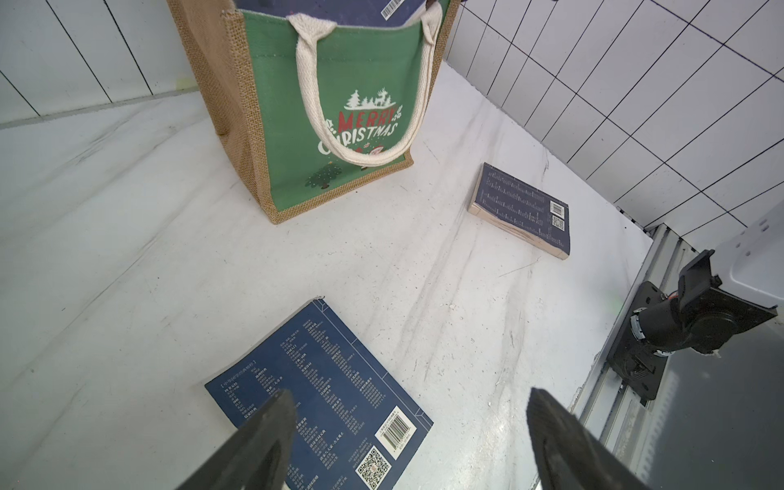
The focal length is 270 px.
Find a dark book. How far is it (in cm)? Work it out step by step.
Location: (507, 203)
Edge pixels: (475, 186), (569, 234)
Size in the image = √((569 − 475)² + (234 − 186)²) = 106 px
True size ≈ 18.3 cm
Distance from the camera = focal length × true size ÷ size in the image = 270 × 18.3 ÷ 106 = 46.6 cm
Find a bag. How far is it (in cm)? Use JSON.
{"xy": [317, 92], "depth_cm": 23.2}
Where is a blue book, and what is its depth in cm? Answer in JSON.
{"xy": [374, 19], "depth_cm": 23.8}
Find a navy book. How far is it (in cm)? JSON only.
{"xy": [363, 427], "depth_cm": 26.9}
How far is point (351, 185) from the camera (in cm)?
42.1
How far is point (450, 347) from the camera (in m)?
0.34
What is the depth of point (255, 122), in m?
0.25
